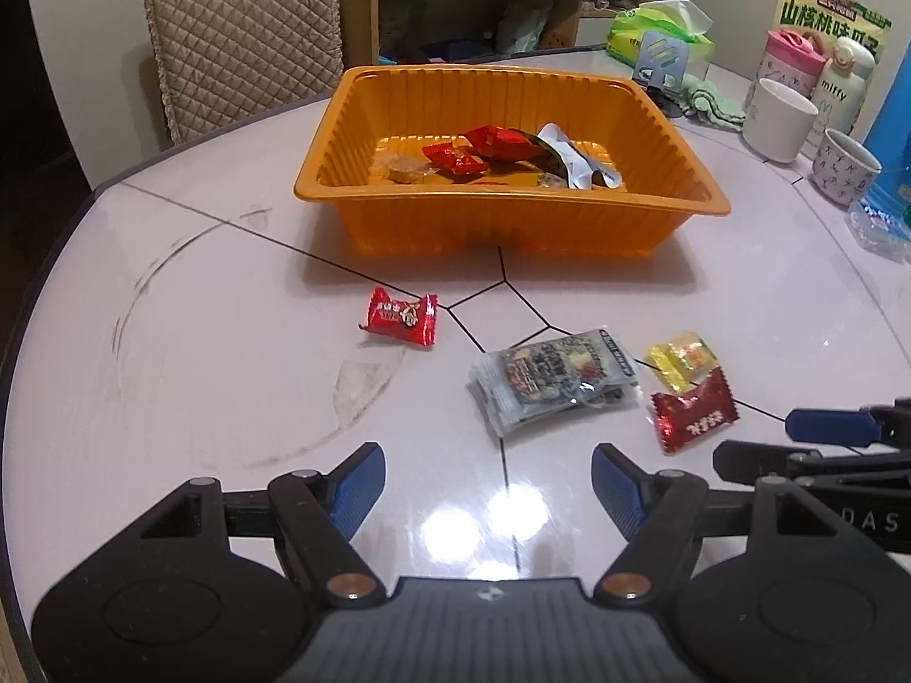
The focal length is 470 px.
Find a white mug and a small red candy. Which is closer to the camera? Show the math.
White mug: pixel (779, 114), depth ≈ 42.5 cm
Small red candy: pixel (392, 318), depth ≈ 25.8 cm
Depths: 25.8 < 42.5
Answer: small red candy
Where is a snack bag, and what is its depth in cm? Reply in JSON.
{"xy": [524, 383], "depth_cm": 23.3}
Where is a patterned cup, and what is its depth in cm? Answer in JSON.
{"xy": [845, 168], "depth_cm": 40.0}
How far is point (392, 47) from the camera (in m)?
1.152
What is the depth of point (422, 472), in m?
0.225
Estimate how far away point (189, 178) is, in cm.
36.2
